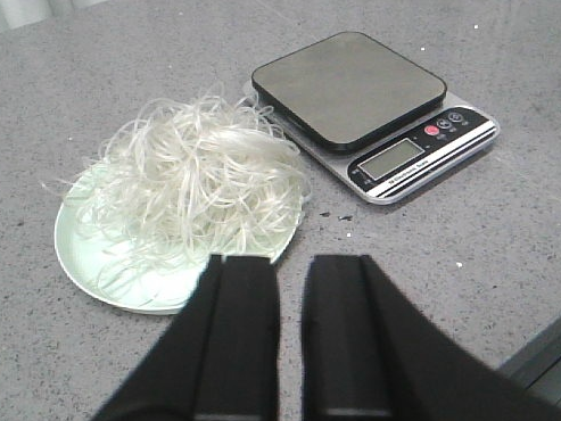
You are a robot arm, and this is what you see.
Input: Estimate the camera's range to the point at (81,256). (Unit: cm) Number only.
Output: 40.8
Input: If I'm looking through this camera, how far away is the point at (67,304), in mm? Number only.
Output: 397
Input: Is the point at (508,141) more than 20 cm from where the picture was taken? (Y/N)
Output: Y
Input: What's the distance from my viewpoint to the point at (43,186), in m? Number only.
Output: 0.482
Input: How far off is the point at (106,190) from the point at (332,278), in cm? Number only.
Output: 34.7
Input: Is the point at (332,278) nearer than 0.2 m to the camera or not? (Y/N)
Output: Y
